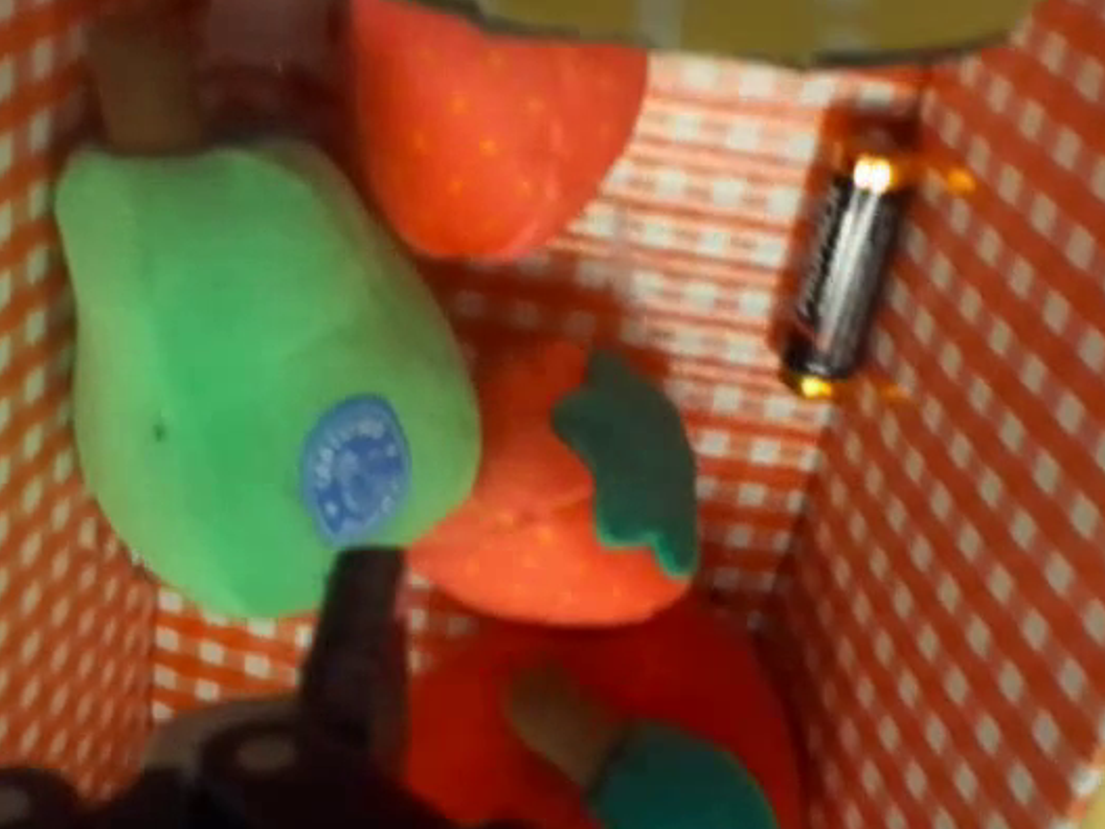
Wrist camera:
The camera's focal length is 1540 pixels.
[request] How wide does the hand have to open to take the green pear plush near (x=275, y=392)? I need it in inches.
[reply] 2.3
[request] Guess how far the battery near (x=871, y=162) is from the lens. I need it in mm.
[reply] 263
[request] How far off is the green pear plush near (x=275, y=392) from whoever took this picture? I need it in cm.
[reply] 21.8
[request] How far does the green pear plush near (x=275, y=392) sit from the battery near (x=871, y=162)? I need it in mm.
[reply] 112
